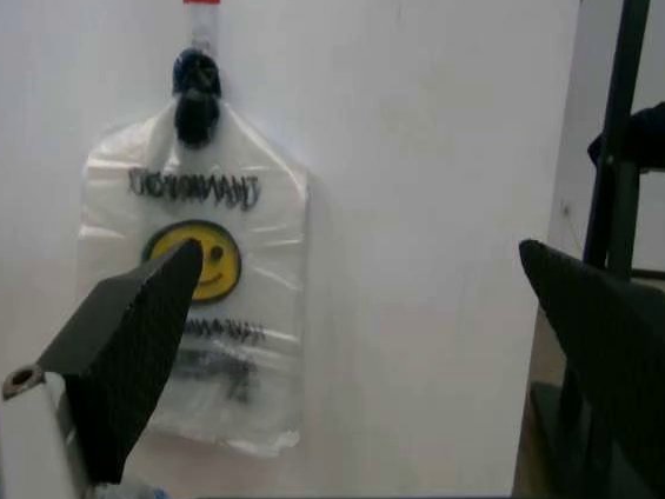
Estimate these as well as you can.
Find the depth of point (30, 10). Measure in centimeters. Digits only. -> 48.8
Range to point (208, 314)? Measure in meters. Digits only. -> 0.534
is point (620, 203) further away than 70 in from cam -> No.
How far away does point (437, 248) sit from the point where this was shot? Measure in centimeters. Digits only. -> 55.6
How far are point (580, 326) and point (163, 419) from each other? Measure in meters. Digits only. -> 0.560
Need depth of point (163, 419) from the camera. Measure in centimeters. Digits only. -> 53.8
